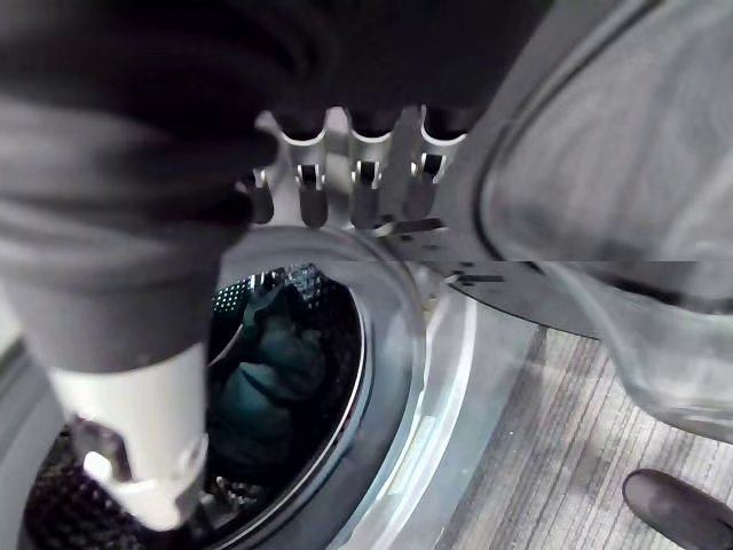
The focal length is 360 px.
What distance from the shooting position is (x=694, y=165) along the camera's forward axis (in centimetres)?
15.4

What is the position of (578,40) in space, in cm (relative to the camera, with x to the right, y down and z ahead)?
(8.8, -10.2, 14.3)

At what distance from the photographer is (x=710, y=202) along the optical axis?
156mm

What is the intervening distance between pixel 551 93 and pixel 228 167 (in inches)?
6.26

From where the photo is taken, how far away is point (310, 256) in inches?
9.97

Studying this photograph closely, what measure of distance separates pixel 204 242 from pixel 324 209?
0.10 metres

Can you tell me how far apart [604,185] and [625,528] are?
1.700ft

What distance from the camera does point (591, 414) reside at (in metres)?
0.52

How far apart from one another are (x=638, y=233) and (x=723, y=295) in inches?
2.16

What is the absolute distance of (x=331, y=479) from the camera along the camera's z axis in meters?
0.44

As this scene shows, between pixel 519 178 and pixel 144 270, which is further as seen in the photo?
pixel 519 178

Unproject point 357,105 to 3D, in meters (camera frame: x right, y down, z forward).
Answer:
(0.000, -0.039, 0.074)

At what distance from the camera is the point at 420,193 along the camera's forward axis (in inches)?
5.88

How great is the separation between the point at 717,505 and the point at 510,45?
0.61 m

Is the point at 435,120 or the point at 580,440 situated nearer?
the point at 435,120

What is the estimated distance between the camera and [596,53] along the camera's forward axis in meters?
0.14

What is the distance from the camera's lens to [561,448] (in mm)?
526

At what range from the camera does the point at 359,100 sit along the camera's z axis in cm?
7.2

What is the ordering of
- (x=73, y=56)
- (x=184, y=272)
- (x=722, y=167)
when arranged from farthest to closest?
(x=722, y=167) > (x=184, y=272) > (x=73, y=56)

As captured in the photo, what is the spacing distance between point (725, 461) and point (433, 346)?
39.1 centimetres

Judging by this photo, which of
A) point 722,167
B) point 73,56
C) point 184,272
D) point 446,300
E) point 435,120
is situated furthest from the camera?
point 446,300

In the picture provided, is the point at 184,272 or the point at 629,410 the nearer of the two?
the point at 184,272

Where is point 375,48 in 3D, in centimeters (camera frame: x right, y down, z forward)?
(0.3, -4.3, 6.2)
